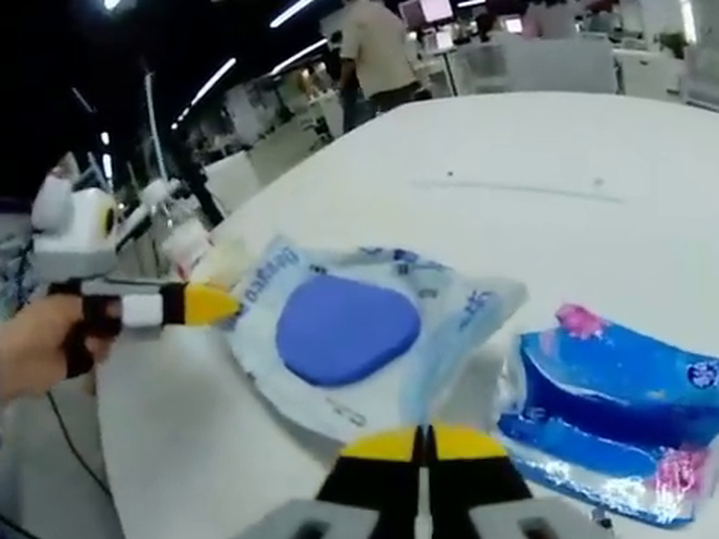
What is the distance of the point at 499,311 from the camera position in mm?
140

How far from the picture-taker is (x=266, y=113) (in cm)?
498.8

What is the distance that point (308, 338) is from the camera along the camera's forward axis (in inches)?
8.01

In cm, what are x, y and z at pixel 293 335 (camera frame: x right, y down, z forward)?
(-4.6, 4.5, 21.2)

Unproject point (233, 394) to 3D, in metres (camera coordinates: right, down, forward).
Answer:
(-0.118, 0.109, 0.255)

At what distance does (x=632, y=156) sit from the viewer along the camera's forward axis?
0.292 meters

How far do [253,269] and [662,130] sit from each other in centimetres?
65.9

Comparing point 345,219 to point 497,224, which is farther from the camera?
point 345,219

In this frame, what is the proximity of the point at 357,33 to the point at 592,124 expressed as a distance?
5.928ft

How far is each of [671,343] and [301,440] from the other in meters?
0.258

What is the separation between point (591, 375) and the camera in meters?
0.119

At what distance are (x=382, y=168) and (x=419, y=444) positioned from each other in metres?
0.496

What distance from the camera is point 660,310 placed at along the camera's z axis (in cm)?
14.1

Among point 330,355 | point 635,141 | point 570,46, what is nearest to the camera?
point 330,355

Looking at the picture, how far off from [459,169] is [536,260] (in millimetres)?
230

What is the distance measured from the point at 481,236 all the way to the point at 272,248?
0.191 meters

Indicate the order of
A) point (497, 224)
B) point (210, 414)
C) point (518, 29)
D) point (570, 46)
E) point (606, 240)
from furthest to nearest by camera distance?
point (518, 29)
point (570, 46)
point (497, 224)
point (210, 414)
point (606, 240)

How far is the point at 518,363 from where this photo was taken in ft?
0.467

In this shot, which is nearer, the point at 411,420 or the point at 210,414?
the point at 411,420

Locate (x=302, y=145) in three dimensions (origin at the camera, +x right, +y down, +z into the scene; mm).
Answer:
(-952, -1938, 4698)

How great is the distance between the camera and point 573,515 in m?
0.041

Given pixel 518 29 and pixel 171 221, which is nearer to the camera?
pixel 171 221

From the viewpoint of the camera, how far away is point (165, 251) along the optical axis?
0.300 m
